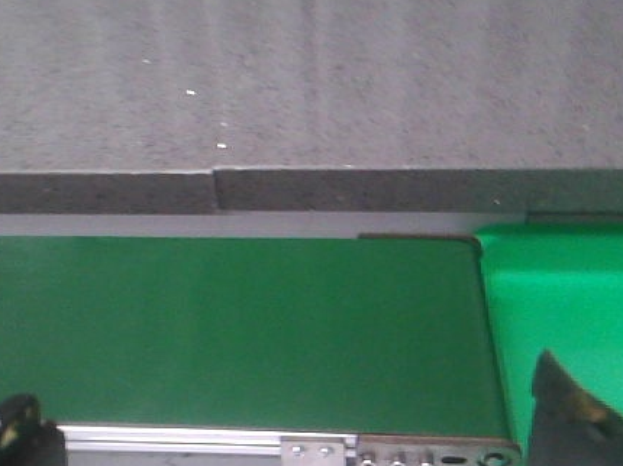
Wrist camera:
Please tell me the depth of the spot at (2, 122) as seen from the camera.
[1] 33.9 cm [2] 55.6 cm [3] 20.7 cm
2
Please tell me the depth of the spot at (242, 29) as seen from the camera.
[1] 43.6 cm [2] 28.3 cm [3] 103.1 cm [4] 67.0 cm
4
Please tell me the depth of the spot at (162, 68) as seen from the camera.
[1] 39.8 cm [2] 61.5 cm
2
